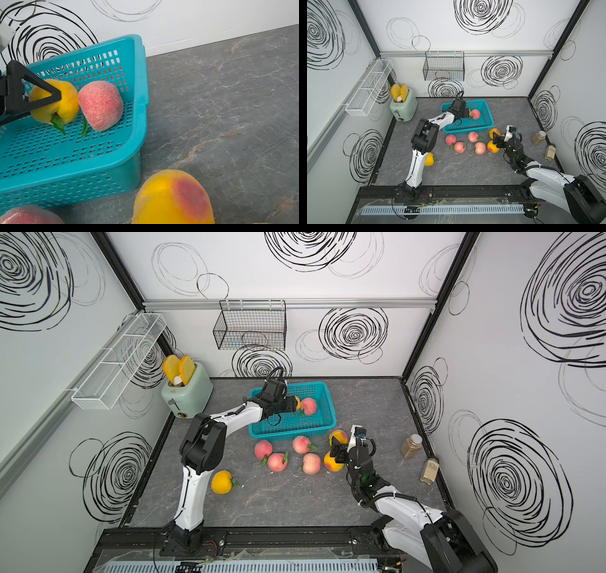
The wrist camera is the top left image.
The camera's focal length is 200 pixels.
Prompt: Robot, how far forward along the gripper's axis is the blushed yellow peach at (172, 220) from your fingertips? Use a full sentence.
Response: The approach-axis offset between the TCP and the blushed yellow peach at (172, 220) is 3.4 cm.

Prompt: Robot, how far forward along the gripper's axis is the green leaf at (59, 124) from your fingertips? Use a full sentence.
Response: The approach-axis offset between the TCP and the green leaf at (59, 124) is 23.0 cm.

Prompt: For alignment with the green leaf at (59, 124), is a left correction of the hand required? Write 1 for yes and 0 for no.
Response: 1

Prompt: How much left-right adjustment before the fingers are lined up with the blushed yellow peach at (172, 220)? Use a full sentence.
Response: I need to move sideways to line up with the blushed yellow peach at (172, 220), and the move is 1.4 cm to the right.

